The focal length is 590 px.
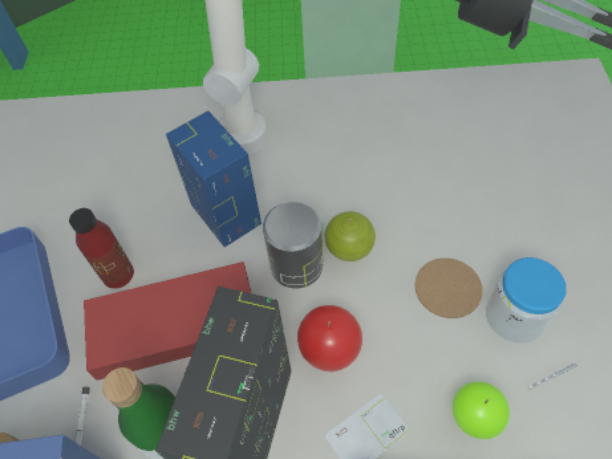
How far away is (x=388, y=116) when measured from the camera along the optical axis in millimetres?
966

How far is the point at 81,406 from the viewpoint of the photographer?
721 mm

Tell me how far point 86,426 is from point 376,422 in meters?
0.35

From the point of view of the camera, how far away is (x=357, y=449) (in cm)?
69.2

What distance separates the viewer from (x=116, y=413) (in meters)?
0.72

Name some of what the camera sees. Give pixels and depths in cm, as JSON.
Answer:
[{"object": "coaster", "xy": [449, 288], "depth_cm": 79.2}, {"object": "box", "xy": [215, 177], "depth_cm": 71.7}, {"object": "bottle", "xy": [140, 411], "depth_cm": 53.3}]

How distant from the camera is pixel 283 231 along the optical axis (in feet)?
2.38

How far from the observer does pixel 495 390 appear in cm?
67.1

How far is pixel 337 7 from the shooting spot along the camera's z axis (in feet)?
5.50

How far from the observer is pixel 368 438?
0.70 m

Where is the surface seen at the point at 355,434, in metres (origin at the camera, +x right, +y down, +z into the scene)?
(0.057, 0.240, 0.700)

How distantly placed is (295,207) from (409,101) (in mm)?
356

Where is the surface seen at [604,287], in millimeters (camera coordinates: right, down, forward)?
(392, 75, 788)
